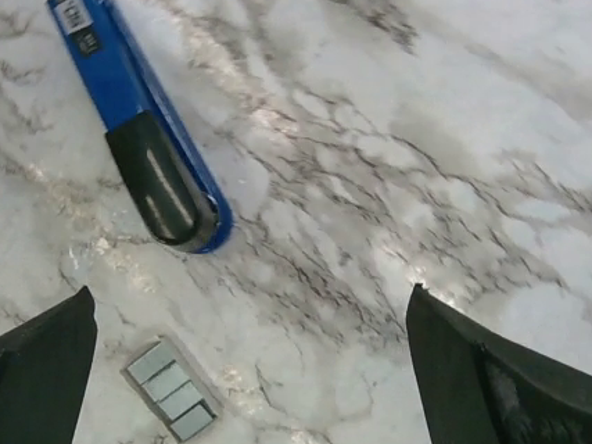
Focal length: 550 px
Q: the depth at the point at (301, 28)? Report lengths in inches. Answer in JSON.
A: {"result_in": 11.8}
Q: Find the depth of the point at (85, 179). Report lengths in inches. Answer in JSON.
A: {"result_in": 12.0}
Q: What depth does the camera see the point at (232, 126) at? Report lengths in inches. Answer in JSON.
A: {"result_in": 11.9}
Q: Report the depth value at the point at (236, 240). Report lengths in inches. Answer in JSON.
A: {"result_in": 12.0}
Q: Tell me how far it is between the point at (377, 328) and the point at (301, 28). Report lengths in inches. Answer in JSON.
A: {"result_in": 6.7}
